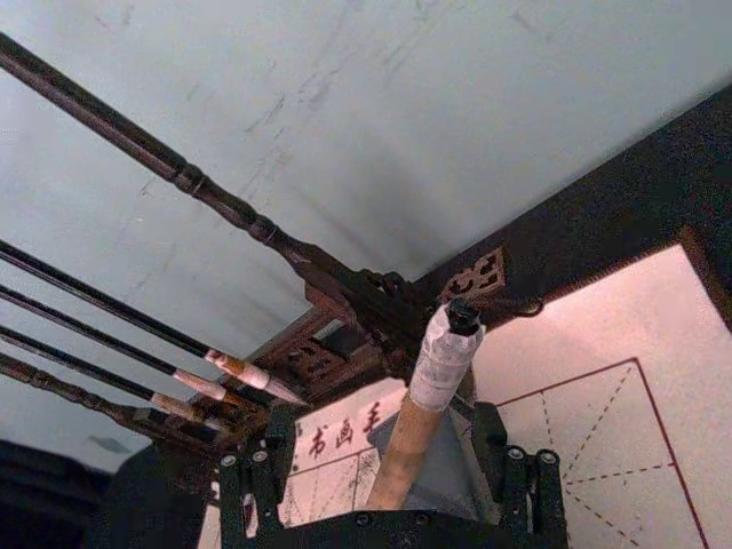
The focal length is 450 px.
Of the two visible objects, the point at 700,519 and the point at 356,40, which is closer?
the point at 700,519

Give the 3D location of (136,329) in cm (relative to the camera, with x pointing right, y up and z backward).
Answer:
(-25.5, -6.2, -50.4)

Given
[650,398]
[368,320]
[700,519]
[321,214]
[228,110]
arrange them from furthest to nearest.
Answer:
[321,214] → [228,110] → [368,320] → [650,398] → [700,519]

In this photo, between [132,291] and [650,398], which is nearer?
[650,398]

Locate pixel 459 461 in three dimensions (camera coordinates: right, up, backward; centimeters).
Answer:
(4.0, -7.9, -18.9)

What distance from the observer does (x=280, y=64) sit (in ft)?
0.91

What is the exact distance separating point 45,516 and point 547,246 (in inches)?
39.60

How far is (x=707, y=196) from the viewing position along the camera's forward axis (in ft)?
0.76

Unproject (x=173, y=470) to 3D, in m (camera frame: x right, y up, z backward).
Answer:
(-0.161, -0.166, -0.379)

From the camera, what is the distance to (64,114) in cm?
31.6

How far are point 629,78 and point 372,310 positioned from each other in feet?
0.68

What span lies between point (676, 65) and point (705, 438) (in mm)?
208

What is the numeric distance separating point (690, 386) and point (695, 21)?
0.20 metres

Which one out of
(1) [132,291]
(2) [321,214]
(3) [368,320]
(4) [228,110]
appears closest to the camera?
(3) [368,320]

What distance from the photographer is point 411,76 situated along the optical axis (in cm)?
27.6

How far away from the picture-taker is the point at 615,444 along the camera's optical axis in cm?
20.1

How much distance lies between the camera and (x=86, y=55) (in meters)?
0.28

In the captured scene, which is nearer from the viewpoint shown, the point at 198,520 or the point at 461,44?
the point at 461,44

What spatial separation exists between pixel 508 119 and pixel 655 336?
159 mm

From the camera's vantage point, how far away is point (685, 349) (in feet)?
0.65

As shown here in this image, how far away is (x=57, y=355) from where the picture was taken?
297 mm

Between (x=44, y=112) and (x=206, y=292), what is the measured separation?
20.2 cm

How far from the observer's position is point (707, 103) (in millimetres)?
261
